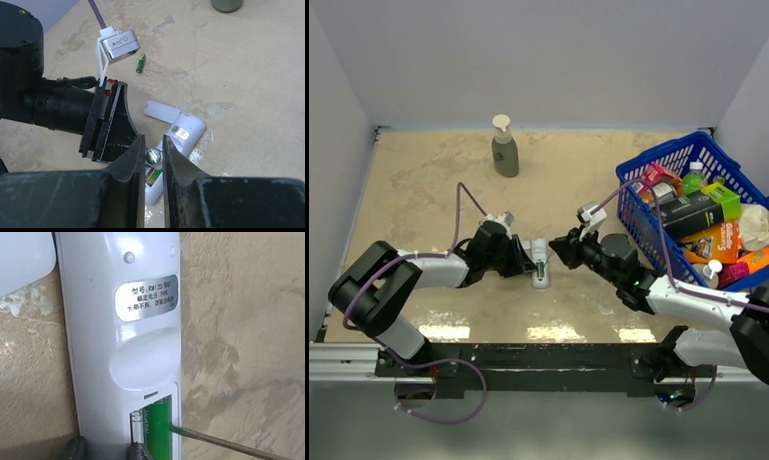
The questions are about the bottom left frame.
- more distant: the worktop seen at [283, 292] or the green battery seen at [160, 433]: worktop
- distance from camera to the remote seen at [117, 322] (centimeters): 12.4
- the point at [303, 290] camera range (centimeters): 25.2
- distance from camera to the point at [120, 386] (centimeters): 13.2
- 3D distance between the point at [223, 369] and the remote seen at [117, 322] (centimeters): 9.8
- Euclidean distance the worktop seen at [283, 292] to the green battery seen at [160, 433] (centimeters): 12.9
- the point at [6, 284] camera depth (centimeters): 11.0
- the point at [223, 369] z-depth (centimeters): 20.7
